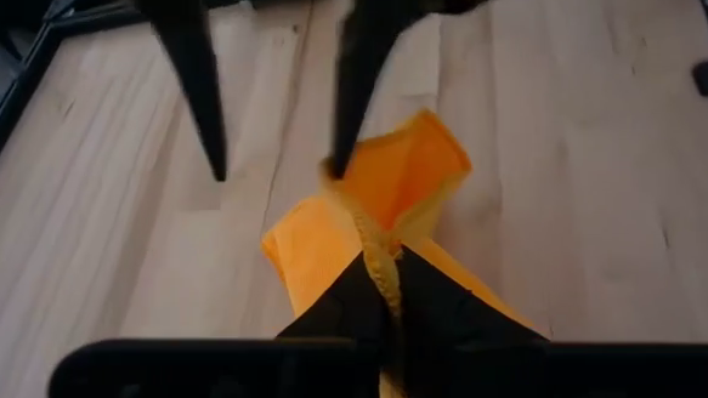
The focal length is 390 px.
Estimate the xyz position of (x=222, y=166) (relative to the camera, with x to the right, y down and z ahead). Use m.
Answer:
(-0.051, -0.013, 0.154)

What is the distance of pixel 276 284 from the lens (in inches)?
11.75

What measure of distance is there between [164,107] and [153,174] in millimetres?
86

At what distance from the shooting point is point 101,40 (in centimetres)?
52.7

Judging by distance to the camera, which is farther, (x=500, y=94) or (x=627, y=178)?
(x=500, y=94)

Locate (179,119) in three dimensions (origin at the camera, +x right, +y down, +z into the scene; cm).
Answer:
(-18.3, -8.3, 41.2)

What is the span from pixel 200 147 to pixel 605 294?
35.4 cm

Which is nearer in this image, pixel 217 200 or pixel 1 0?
pixel 217 200

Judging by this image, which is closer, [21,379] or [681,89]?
[681,89]

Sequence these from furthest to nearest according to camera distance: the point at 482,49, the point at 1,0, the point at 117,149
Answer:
the point at 1,0 → the point at 117,149 → the point at 482,49

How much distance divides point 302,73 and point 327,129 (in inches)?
3.10

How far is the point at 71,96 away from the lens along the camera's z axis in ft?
1.60

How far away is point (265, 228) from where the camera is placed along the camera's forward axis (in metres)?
0.32

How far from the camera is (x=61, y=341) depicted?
33.1 centimetres

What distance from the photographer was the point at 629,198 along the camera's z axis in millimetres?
254

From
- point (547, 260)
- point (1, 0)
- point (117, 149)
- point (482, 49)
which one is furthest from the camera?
point (1, 0)

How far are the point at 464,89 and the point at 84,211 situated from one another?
1.254 feet

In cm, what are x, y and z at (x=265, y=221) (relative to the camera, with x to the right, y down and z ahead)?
(-7.3, 1.9, 32.6)

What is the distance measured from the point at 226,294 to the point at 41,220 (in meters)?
0.25

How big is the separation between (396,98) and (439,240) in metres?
0.14

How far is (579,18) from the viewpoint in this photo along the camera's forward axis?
325 mm

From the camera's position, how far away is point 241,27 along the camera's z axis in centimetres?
45.1

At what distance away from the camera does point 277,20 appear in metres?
0.44
